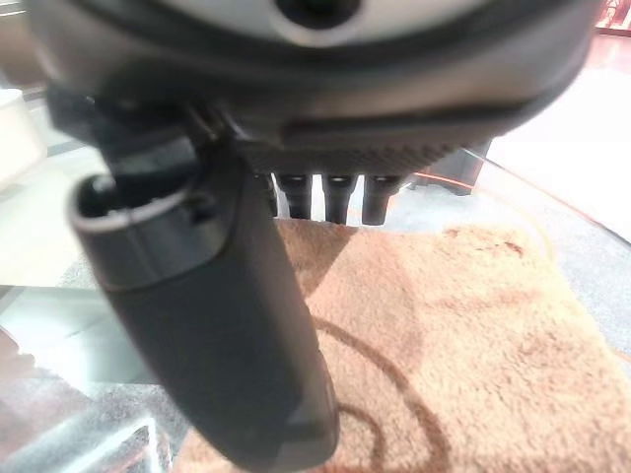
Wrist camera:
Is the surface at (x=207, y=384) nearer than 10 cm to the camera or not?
Yes.
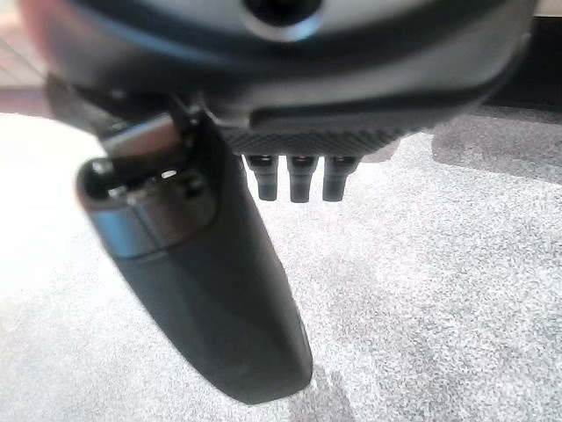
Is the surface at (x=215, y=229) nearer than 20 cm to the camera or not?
Yes.
